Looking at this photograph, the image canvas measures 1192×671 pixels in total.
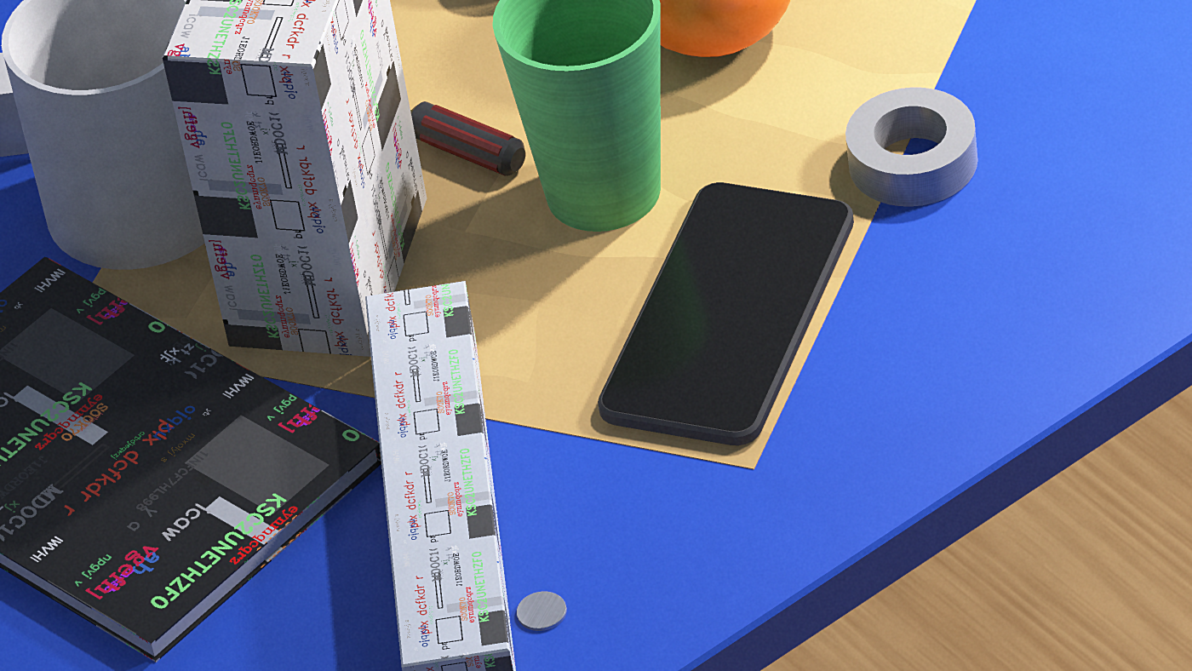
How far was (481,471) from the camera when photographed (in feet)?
6.733

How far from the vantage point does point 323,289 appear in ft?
7.007

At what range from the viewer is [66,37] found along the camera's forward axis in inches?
87.52

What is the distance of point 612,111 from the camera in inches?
84.44

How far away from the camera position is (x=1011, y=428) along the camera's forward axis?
2.086m

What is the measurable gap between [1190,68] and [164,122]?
455mm

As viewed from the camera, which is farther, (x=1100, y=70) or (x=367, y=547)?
(x=1100, y=70)

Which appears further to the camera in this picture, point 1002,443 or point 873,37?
point 873,37

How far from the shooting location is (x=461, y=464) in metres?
2.056

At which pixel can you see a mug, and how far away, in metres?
(103, 128), 2.160 metres

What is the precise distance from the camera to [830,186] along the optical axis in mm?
2204

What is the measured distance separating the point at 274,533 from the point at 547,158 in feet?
0.714

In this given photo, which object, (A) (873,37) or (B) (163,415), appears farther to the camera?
(A) (873,37)

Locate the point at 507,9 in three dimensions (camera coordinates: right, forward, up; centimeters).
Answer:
(-3.8, 216.1, 14.0)

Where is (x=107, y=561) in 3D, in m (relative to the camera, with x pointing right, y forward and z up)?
(-0.201, 2.075, -0.093)

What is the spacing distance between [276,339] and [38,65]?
17.0 centimetres

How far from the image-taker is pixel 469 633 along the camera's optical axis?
1988 millimetres

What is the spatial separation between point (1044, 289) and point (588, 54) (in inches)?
8.94
